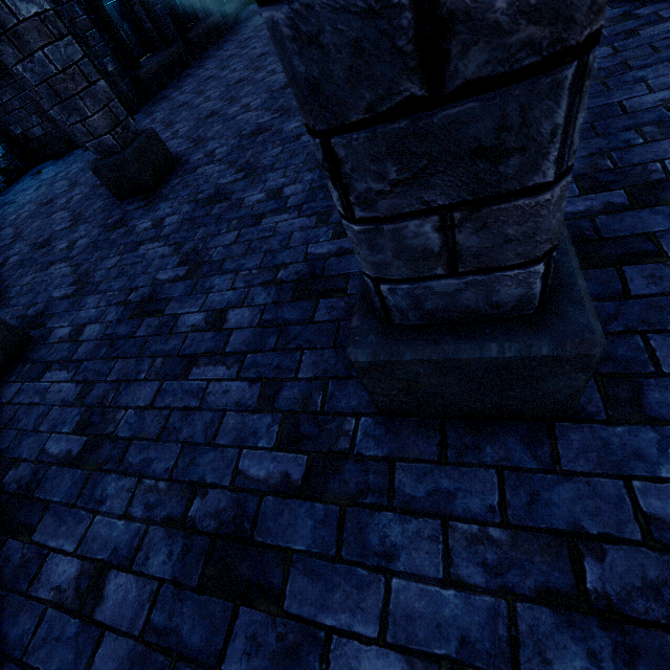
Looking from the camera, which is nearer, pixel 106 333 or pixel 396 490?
pixel 396 490

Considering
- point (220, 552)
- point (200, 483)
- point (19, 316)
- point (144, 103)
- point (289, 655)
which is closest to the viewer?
point (289, 655)

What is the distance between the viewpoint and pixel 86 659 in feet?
4.28

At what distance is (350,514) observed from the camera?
129 centimetres

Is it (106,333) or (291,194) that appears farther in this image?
(291,194)

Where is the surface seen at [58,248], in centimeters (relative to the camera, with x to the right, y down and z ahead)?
(-359, -112, 435)

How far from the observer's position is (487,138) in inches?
23.6

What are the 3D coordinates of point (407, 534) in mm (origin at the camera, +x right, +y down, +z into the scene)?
(258, 708, 1189)

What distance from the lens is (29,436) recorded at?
225cm

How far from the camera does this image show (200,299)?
252 cm

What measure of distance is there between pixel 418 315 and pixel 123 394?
2.04 meters

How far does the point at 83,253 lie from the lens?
3.93m

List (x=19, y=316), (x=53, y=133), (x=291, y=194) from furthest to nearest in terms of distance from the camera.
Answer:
(x=53, y=133) → (x=19, y=316) → (x=291, y=194)

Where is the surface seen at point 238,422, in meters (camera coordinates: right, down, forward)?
(-0.50, 0.45, 1.73)

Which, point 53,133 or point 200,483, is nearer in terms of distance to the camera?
point 200,483

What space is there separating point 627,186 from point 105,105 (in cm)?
510

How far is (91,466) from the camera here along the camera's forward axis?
1896 millimetres

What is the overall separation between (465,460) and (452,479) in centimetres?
9

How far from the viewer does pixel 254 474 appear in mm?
1525

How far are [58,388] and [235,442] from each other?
5.70ft

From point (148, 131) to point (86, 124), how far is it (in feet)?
2.18

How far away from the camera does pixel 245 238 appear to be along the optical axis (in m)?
2.84

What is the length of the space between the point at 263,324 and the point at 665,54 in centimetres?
337
